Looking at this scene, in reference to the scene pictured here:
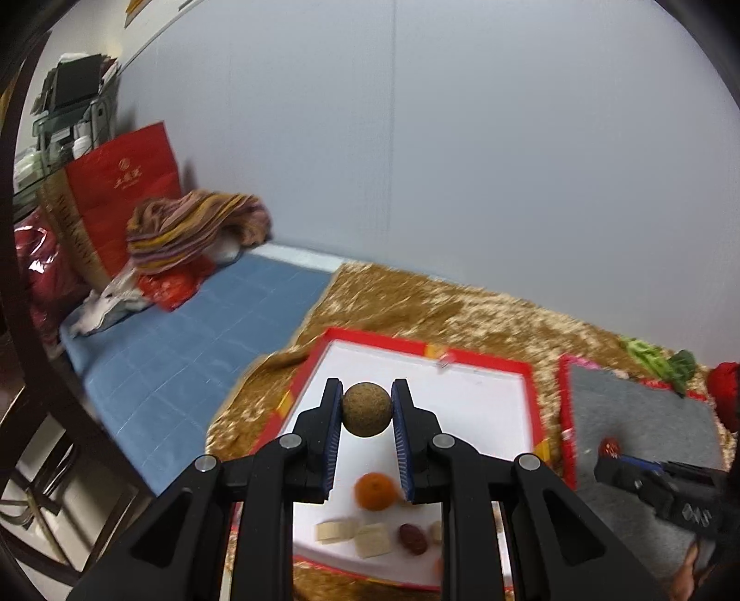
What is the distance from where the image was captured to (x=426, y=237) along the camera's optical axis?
1.558 feet

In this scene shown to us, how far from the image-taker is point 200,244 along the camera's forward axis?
453 millimetres

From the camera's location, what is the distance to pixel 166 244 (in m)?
0.399

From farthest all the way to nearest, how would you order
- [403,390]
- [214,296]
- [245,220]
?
[245,220], [214,296], [403,390]

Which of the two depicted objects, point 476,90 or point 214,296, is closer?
point 476,90

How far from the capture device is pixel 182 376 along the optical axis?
12.08 inches

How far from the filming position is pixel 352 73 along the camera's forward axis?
1.160ft

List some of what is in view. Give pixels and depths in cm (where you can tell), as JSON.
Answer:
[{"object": "grey mat", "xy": [648, 416]}, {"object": "white tray", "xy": [486, 407], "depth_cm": 28.6}, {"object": "round brown fruit", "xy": [366, 408], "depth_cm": 10.5}]

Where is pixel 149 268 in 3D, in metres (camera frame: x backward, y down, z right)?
(-0.400, -0.080, -0.389)

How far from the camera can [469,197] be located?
0.406 meters

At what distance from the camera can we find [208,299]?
0.448m

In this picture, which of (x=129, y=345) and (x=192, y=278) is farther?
(x=192, y=278)

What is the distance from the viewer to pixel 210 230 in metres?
0.458

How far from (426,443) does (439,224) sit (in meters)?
0.432

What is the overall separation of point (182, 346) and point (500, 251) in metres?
0.516

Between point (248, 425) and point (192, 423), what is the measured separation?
0.072m

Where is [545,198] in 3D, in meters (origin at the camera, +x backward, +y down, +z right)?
(-0.352, -0.177, 0.274)

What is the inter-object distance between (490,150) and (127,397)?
2.027 ft
